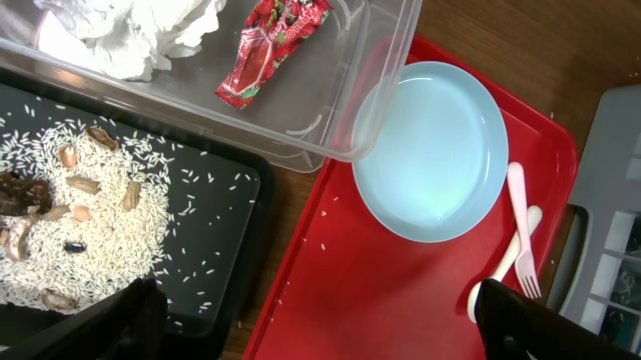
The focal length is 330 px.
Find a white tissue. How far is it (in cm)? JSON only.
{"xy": [130, 31], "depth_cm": 25.3}
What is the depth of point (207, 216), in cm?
29.3
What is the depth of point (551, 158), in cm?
39.8
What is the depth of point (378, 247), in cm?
33.9
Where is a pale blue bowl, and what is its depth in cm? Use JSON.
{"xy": [431, 173], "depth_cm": 35.1}
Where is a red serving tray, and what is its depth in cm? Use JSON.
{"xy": [366, 303], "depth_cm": 33.8}
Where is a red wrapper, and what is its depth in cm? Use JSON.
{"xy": [283, 20], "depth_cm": 29.0}
